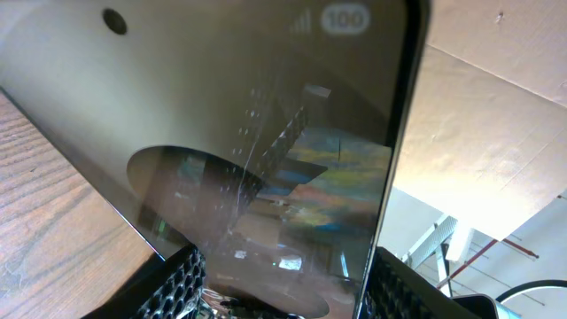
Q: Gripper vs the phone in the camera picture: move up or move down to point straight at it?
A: up
